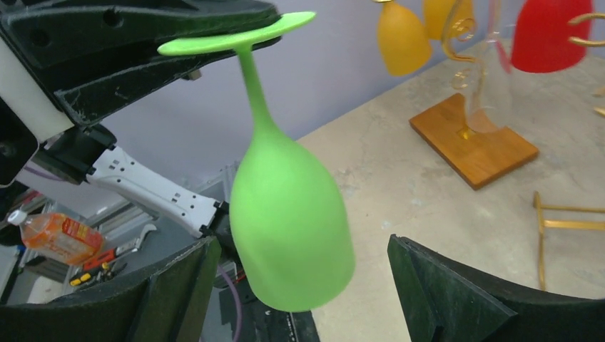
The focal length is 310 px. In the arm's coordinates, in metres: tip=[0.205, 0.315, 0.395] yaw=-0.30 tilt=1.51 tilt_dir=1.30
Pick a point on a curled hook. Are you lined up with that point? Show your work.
Curled hook: pixel (585, 17)
Going straight down, the gripper lands: below the image
Offset right in the image ≈ 0.283 m
Offset up in the image ≈ 0.285 m
Image right, in the arm's axes = (cos(yaw), sin(yaw)) = (cos(-0.30), sin(-0.30)) = (0.955, -0.296)
Image up, in the arm's axes = (-sin(yaw), cos(yaw)) = (0.296, 0.955)
Move = offset right × image right + offset up × image up = 0.283 × (0.955, -0.296) + 0.285 × (0.296, 0.955) = (0.355, 0.188) m
Goal = tip + move = (0.205, 0.315) + (0.355, 0.188) = (0.560, 0.503) m
Length of the move = √(0.355² + 0.188²) = 0.402 m
Lined up (within 0.02 m)? 0.402 ≥ 0.02, so no
